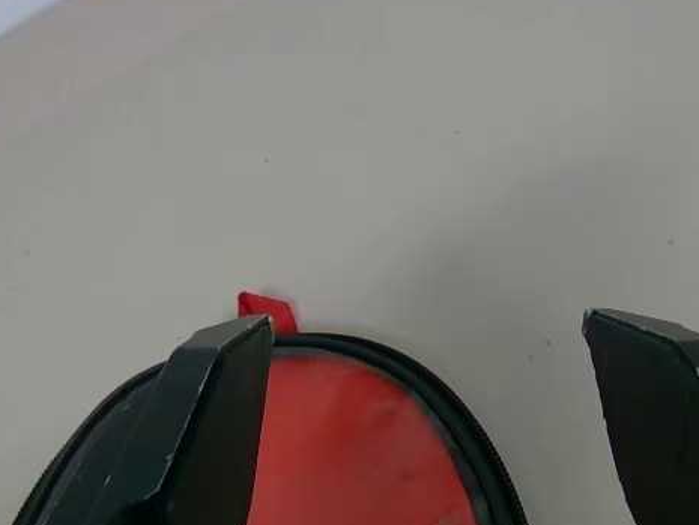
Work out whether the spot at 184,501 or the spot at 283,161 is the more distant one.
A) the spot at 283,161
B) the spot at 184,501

A) the spot at 283,161

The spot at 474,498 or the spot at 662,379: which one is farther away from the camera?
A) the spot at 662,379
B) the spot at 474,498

B) the spot at 474,498

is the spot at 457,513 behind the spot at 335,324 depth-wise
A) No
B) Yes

A) No

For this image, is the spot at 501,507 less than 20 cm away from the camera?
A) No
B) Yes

B) Yes

